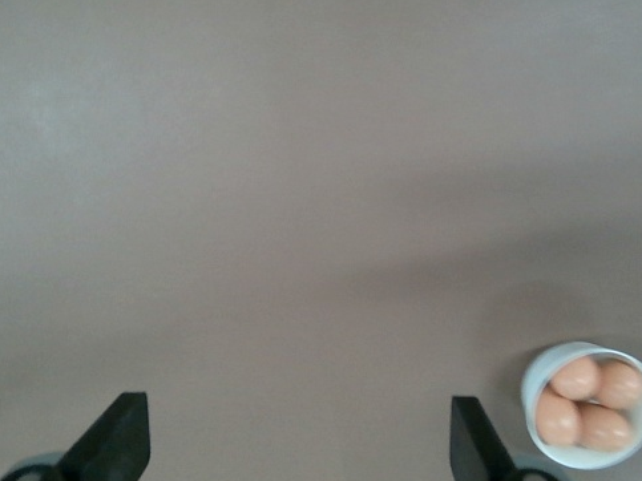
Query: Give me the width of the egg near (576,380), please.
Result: 42mm
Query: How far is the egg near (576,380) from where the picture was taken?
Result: 446mm
